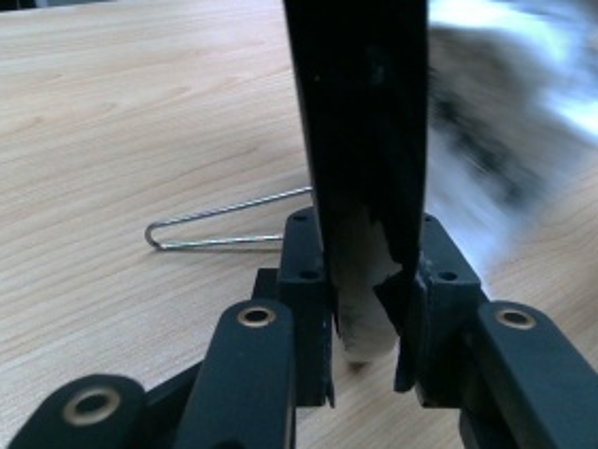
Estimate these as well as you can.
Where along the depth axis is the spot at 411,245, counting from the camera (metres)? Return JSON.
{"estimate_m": 0.071}
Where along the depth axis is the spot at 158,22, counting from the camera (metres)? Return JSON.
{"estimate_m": 0.423}
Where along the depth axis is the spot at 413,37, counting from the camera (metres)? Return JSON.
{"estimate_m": 0.049}
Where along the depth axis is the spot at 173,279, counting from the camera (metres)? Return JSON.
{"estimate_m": 0.180}
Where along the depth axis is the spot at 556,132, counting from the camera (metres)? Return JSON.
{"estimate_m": 0.098}
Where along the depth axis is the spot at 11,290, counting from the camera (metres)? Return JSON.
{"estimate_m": 0.172}
